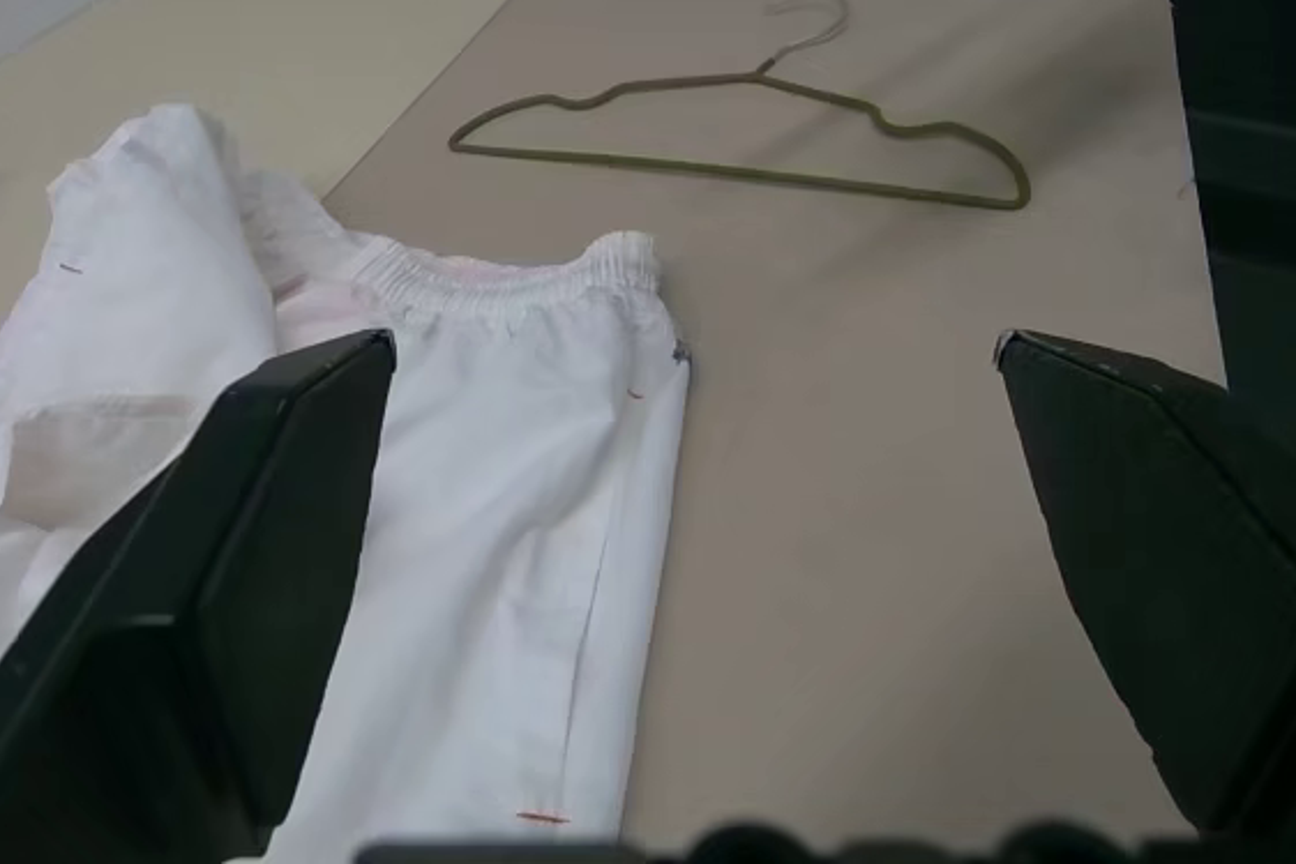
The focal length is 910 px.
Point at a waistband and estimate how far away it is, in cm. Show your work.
Location: (411, 277)
Edge pixels: (356, 276), (658, 273)
Size in pixels = √((658 − 356)² + (276 − 273)²) = 302 px
True size ≈ 11.3 cm
Depth = focal length × true size / size in pixels = 910 × 11.3 / 302 = 34.0 cm
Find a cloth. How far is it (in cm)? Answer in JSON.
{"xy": [483, 690], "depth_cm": 22.9}
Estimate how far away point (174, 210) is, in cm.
31.7
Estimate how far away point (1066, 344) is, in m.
0.093
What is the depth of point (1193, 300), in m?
0.295
